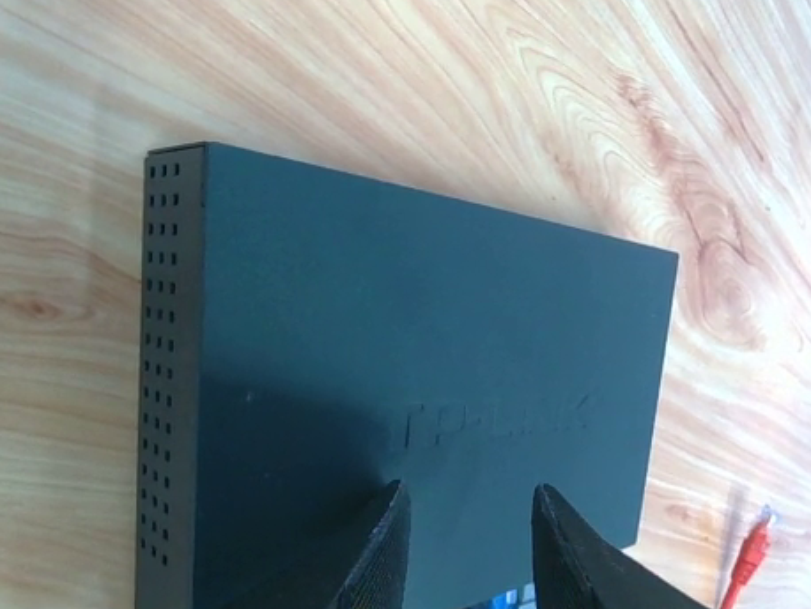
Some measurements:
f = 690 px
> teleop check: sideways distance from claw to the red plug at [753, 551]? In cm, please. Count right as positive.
+15.1
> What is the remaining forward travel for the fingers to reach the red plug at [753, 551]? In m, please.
0.101
